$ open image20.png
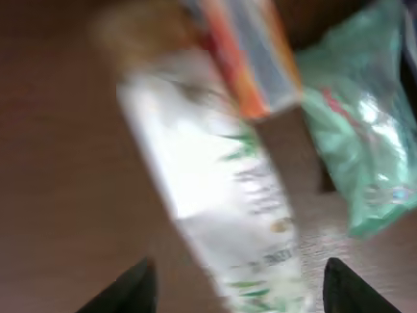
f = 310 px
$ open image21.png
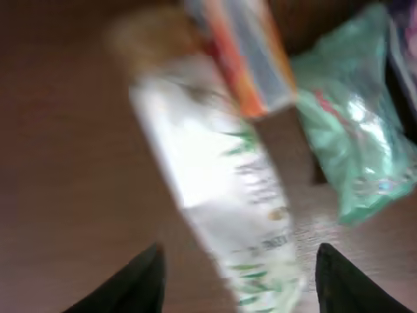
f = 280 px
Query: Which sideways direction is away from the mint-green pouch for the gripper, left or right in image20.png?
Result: Left.
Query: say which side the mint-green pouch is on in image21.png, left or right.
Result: Right.
